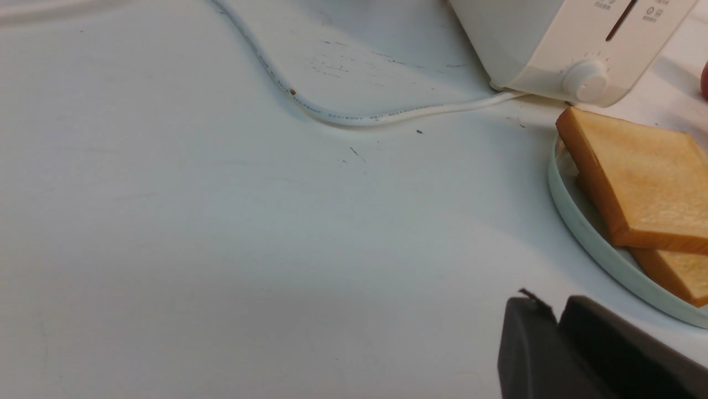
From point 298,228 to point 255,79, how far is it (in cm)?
11.5

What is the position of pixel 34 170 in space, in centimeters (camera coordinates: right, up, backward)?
(-13.4, 1.5, -20.8)

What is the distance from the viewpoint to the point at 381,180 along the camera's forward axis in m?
0.293

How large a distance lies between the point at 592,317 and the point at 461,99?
1.007 feet

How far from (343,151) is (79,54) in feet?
0.488

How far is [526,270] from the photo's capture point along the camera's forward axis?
0.288m

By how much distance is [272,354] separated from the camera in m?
0.196

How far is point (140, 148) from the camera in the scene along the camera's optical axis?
23.7 centimetres

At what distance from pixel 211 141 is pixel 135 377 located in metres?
0.127

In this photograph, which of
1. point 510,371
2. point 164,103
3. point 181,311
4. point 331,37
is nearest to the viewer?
point 510,371

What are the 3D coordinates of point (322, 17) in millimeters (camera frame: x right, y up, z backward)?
(-28, 146, -390)

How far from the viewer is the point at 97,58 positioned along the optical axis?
26.6 centimetres

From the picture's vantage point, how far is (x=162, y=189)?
22.7 centimetres

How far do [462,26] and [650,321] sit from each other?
307 mm

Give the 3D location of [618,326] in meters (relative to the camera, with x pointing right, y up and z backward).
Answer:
(0.053, -0.024, -0.101)

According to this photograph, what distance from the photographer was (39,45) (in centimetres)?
25.6

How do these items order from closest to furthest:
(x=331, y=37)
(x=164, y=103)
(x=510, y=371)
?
(x=510, y=371)
(x=164, y=103)
(x=331, y=37)

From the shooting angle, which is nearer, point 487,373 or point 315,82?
point 487,373

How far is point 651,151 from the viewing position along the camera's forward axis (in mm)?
349

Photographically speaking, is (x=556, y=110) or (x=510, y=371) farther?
(x=556, y=110)

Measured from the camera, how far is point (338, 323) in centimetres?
21.7

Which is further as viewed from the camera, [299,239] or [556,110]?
[556,110]

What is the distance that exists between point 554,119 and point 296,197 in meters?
0.269
